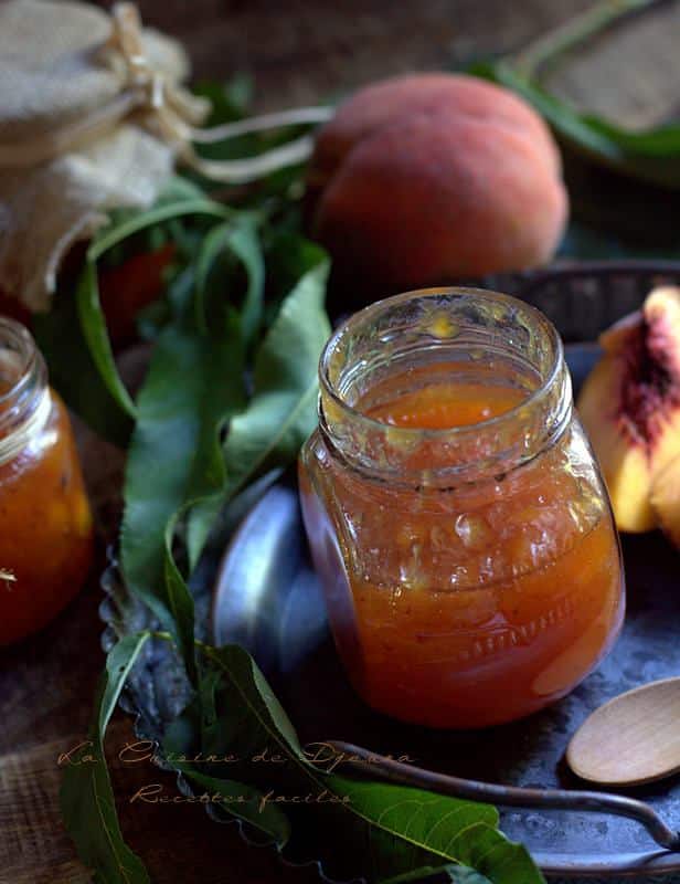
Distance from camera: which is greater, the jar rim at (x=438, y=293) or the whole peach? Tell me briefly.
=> I'd go with the whole peach.
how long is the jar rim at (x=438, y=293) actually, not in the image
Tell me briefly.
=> around 0.056 m
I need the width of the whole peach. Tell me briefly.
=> I'd say 0.079 m.
